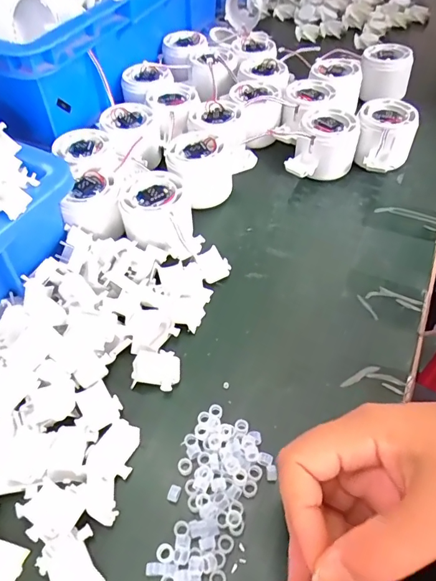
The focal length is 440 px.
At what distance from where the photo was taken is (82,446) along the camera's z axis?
0.888 feet

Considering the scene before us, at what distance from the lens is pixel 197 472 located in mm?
261

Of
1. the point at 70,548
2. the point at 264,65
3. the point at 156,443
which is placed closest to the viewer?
the point at 70,548

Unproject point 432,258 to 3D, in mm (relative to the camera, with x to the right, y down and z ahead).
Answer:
(182, -27, 373)

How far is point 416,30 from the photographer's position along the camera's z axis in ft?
2.273

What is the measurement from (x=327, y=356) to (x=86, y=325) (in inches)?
6.81

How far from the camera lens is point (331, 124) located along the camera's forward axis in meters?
0.420

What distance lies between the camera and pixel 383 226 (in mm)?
398

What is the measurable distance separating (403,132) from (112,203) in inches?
11.00

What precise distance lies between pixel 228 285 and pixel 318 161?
166mm

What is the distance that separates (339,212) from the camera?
1.350 ft

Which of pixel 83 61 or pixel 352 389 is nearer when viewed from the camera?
pixel 352 389

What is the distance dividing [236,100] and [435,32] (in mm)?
467

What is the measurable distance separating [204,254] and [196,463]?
6.51 inches

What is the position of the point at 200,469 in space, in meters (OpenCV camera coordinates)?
(-0.010, 0.107, 0.261)

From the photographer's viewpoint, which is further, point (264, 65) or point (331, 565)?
point (264, 65)

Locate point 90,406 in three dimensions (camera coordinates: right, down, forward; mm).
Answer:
(-83, 75, 285)

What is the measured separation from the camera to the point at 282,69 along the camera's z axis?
495 millimetres

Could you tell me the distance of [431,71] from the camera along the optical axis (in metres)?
0.746

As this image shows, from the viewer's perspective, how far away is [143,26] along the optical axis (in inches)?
20.01

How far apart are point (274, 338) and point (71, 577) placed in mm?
191

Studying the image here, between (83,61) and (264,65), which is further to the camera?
(264,65)

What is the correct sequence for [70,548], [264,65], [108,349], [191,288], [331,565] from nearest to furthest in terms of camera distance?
[331,565]
[70,548]
[108,349]
[191,288]
[264,65]
